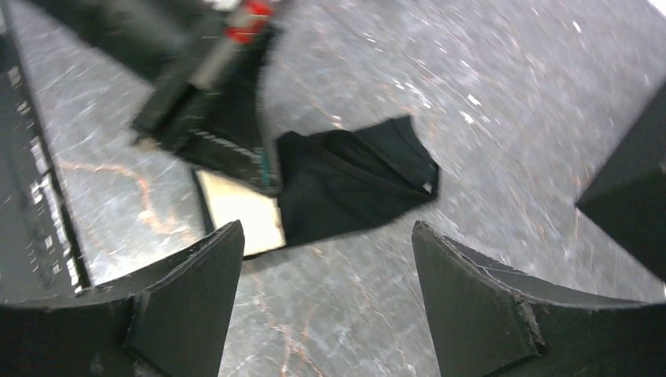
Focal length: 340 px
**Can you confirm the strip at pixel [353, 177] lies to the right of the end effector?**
Yes

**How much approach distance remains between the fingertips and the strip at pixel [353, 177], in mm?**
Approx. 93 mm

